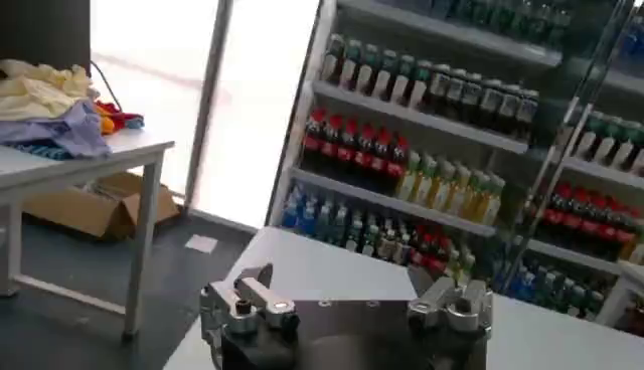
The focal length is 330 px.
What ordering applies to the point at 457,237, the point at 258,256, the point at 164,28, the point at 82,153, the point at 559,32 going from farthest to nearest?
the point at 164,28 → the point at 457,237 → the point at 559,32 → the point at 82,153 → the point at 258,256

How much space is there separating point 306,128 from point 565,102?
38.09 inches

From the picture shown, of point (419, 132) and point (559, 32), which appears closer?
point (559, 32)

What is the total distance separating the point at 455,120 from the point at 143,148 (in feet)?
3.733

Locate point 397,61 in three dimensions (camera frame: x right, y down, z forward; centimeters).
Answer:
(29.7, -50.5, 131.2)

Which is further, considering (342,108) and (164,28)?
(164,28)

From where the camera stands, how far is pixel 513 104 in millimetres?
1304

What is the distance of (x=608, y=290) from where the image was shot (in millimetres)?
1439

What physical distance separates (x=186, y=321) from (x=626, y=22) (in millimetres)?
1902

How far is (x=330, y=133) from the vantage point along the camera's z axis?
1.363 m

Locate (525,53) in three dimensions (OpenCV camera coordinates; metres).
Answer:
(0.768, -0.513, 1.246)

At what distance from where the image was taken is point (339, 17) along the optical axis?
1.521 meters

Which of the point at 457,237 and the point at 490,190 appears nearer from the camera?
the point at 490,190

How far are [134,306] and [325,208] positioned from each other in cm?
79.1

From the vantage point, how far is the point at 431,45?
1.469 m

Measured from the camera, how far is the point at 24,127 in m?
0.661

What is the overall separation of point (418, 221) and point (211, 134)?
1.328m

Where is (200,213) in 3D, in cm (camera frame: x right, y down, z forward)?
(-80.2, 16.0, 217.5)

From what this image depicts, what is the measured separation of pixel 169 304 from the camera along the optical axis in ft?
4.641

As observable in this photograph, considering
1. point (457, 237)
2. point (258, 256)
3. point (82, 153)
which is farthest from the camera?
point (457, 237)

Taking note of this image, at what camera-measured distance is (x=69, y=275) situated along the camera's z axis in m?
1.426

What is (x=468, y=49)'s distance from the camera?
1359 mm

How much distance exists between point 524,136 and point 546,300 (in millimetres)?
706
